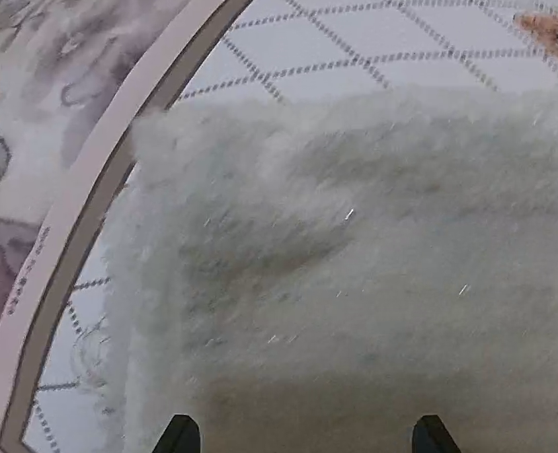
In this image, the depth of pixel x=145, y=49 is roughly 26.6 centimetres.
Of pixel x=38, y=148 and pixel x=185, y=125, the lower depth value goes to pixel x=185, y=125.
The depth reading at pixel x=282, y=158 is 19.5 centimetres.
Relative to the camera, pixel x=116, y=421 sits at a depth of 17.6 centimetres.
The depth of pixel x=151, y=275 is 19.5 centimetres.
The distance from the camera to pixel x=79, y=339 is 19.5 centimetres.
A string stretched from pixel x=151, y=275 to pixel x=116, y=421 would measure 7.7 centimetres.
